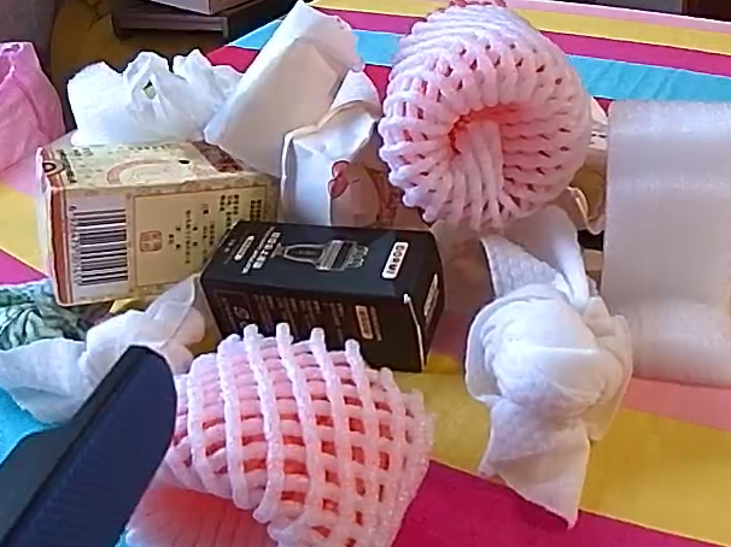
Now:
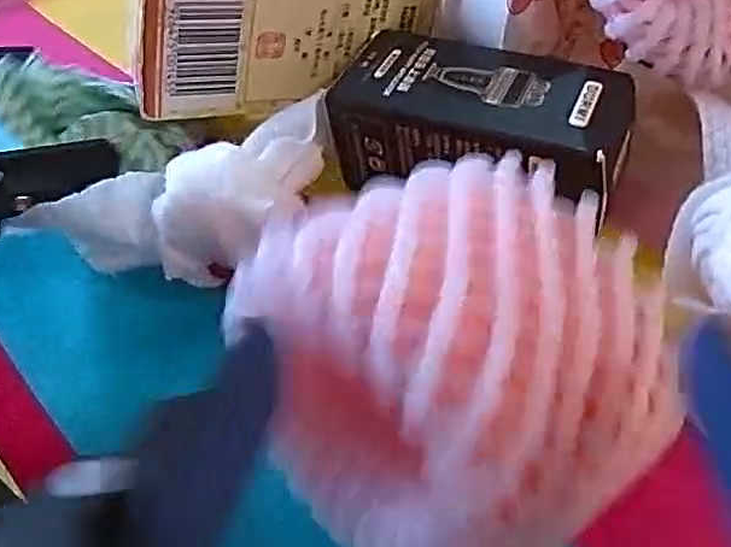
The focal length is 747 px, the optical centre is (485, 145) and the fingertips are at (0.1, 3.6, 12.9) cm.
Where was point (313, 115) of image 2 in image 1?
[191, 289]
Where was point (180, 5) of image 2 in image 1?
[77, 215]
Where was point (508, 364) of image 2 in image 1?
[318, 465]
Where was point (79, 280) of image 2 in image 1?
[23, 422]
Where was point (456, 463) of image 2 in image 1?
[294, 538]
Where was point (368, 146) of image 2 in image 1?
[236, 312]
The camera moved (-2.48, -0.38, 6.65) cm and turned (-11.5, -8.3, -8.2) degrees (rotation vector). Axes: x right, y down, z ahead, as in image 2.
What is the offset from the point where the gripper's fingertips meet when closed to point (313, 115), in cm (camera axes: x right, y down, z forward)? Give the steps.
In image 1: (191, 289)
Lens distortion: too large to triangulate
Depth by eye ≈ 21.9 cm
Right of the camera ≈ -5.2 cm
Down from the camera ≈ -0.9 cm
Offset = (right, down, depth) - fingertips = (-5.2, -0.9, 21.9) - (0.1, 3.6, 12.9) = (-5.3, -4.5, 9.0) cm
Would closing now pinch that exact spot? no
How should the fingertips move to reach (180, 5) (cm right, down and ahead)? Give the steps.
In image 1: (77, 215)
Lens distortion: too large to triangulate
Depth by eye ≈ 21.6 cm
Right of the camera ≈ -9.5 cm
Down from the camera ≈ -4.4 cm
Offset = (right, down, depth) - fingertips = (-9.5, -4.4, 21.6) - (0.1, 3.6, 12.9) = (-9.6, -8.0, 8.7) cm
Would closing now pinch that exact spot? no
